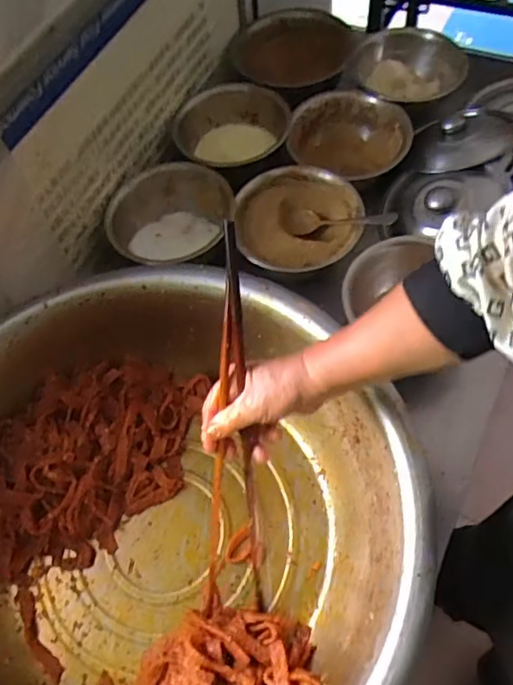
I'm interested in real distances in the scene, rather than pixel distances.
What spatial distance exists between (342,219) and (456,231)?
1.344 ft

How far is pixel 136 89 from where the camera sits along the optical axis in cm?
85.8

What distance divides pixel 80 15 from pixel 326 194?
397 millimetres

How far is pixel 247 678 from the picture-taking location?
55.5 cm

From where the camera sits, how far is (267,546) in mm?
657

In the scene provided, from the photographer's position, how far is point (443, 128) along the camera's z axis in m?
0.866

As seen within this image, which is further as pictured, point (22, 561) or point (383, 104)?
point (383, 104)

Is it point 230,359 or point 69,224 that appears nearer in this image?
point 230,359

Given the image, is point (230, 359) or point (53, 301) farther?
point (53, 301)

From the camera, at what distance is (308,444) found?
2.325ft

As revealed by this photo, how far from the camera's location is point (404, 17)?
1.263 m

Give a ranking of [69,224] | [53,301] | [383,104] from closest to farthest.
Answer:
[53,301] → [69,224] → [383,104]

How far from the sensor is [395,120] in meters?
0.924

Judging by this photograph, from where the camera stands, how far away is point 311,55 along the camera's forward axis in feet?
3.264

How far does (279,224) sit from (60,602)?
57.5 cm

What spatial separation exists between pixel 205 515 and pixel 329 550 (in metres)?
0.156

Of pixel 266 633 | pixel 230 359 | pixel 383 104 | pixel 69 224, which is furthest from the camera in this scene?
pixel 383 104

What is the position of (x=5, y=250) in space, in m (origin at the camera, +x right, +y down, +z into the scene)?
(-0.313, -0.114, 0.691)

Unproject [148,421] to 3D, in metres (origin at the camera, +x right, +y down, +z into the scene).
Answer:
(-0.142, 0.103, 0.723)

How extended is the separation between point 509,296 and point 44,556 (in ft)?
1.957

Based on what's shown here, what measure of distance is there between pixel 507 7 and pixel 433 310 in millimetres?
1024

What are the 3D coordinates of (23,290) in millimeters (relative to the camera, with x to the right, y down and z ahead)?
(-310, -69, 738)

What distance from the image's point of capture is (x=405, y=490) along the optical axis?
518 millimetres
